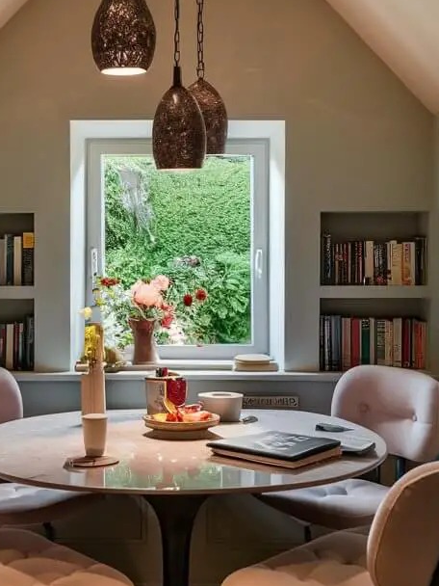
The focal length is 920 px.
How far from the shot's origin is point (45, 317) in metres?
3.64

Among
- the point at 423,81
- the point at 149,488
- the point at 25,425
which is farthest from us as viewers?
the point at 423,81

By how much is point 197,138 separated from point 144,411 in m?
1.09

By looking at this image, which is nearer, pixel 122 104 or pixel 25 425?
pixel 25 425

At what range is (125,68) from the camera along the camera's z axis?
2.50 m

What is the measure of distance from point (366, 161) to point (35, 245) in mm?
1356

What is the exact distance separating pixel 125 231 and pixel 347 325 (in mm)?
1055

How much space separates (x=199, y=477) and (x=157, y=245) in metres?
1.96

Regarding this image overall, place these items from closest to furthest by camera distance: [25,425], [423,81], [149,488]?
[149,488]
[25,425]
[423,81]

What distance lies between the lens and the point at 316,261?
12.1 feet

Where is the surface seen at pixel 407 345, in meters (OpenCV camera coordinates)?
(0.75, 0.21, 3.71)

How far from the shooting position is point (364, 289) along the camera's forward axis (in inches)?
146

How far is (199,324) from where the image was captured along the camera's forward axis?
404 centimetres

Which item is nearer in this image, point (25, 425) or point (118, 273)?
point (25, 425)

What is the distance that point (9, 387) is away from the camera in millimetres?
3383

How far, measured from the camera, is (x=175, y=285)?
13.4ft

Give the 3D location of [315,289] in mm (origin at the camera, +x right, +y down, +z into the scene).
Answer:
(382, -13, 3704)

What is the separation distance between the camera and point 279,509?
2.98 metres

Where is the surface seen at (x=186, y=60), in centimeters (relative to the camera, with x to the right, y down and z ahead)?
(-13, -92, 367)

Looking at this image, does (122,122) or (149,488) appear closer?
(149,488)

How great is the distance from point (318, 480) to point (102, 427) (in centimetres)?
58

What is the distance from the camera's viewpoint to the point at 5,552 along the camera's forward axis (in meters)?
2.45

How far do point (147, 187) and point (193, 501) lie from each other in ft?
6.01
